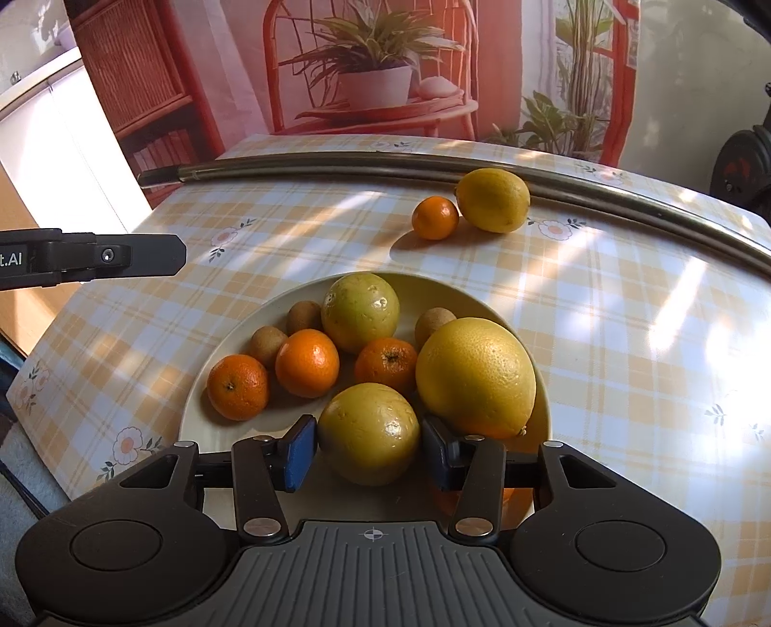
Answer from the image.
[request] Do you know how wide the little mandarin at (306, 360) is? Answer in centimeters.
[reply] around 4 centimeters
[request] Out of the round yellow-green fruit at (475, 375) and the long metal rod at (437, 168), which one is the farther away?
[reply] the long metal rod
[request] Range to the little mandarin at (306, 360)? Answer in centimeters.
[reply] around 19 centimeters
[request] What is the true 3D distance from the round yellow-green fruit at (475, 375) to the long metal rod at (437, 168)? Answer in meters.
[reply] around 0.26 meters
